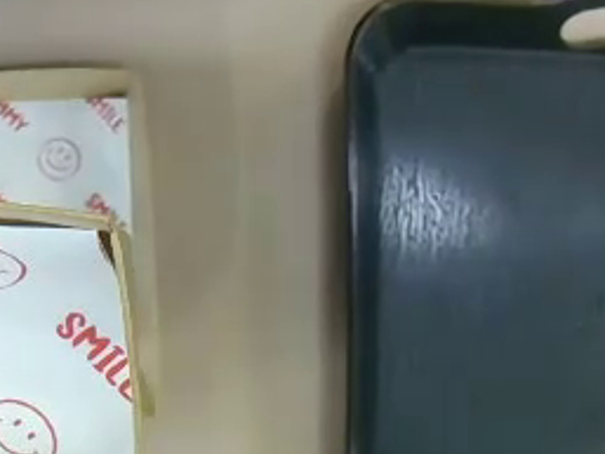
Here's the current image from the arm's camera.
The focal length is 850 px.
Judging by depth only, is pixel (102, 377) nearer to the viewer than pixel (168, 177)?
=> yep
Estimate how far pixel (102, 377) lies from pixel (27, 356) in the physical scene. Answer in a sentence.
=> The direct distance between pixel (27, 356) and pixel (102, 377) works out to 0.5 in.
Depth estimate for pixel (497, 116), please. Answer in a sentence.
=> Pixel (497, 116) appears at a camera distance of 14.7 in.
